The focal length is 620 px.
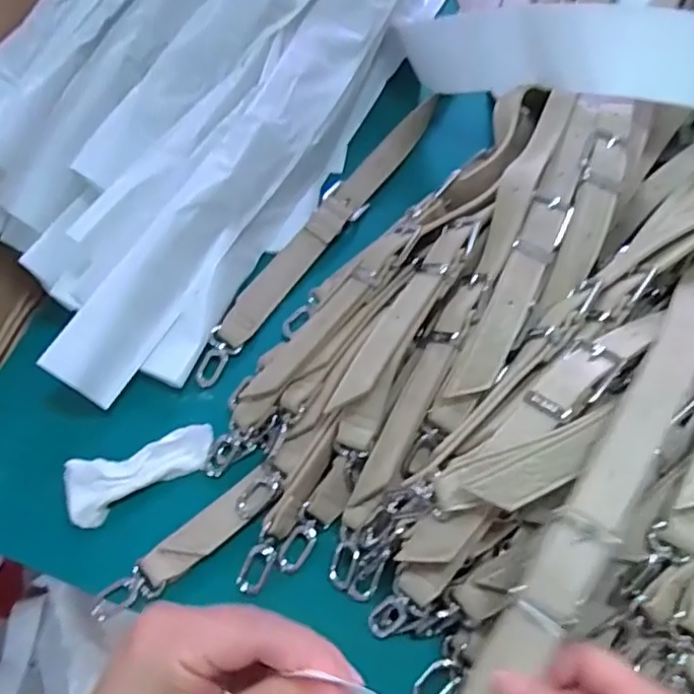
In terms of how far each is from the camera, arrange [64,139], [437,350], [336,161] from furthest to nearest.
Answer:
[336,161] > [64,139] > [437,350]

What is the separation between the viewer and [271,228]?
50.8 cm

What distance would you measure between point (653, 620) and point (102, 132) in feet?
1.49

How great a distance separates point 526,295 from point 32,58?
0.36m

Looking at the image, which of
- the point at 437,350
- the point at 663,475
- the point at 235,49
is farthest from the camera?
the point at 235,49

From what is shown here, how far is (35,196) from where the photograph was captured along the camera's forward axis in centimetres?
42.4

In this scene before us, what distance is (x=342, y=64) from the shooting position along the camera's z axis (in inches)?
20.84

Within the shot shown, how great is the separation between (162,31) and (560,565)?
44.4 cm

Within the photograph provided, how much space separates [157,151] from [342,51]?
0.19m

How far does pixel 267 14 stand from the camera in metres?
0.49

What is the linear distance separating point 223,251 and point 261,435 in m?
0.15

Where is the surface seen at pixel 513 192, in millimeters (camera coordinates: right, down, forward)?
(111, -103, 413)

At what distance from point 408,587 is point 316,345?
16.0cm

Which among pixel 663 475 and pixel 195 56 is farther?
pixel 195 56

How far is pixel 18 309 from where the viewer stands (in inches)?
18.87

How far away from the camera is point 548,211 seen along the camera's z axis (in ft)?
1.38

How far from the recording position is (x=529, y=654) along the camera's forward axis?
0.28m

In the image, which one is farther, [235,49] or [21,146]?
[235,49]

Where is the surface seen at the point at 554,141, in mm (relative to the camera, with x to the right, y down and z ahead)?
(150, -148, 448)

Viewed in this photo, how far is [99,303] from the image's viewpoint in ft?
1.39

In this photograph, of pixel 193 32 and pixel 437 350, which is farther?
pixel 193 32

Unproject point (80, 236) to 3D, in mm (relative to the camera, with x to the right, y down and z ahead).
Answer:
(-180, -74, 420)

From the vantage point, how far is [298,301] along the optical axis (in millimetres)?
487
